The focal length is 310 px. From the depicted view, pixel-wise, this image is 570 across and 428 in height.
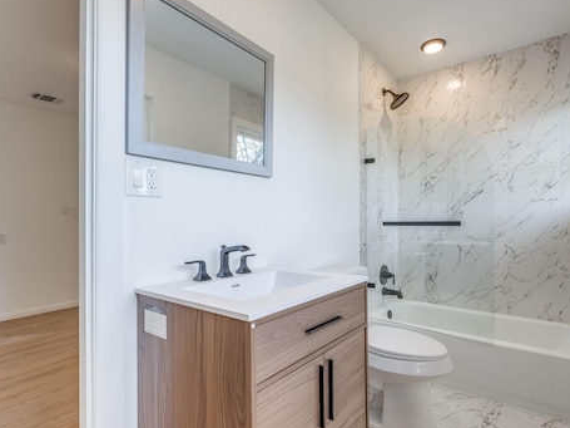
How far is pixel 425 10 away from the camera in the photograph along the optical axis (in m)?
2.09

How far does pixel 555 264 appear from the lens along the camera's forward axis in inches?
89.1

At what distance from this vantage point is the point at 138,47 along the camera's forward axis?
1.12 m

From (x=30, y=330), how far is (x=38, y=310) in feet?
2.50

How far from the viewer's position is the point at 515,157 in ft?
8.06

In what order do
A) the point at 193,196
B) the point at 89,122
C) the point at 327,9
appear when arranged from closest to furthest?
1. the point at 89,122
2. the point at 193,196
3. the point at 327,9

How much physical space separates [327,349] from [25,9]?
8.92 feet

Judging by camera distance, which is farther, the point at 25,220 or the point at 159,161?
the point at 25,220

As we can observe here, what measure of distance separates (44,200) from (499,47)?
5040mm

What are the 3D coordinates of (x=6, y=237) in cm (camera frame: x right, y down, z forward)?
(-308, 27, 371)

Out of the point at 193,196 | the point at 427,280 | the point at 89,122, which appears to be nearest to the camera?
the point at 89,122

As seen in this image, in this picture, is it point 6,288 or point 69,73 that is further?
point 6,288

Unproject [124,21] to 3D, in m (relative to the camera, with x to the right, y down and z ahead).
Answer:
(-0.53, -0.64, 1.10)

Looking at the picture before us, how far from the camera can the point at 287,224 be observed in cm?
176

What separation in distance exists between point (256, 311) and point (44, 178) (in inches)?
169

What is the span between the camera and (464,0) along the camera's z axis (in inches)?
77.7

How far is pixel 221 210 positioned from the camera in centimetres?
140

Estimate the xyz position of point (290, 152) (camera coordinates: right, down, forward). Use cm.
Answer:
(4, -35, 179)

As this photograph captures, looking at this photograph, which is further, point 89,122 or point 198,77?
point 198,77

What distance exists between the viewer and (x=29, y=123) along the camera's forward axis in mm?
3856

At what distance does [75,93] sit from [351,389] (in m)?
4.05

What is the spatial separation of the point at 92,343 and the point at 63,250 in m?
3.82

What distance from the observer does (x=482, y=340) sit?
1.94 meters
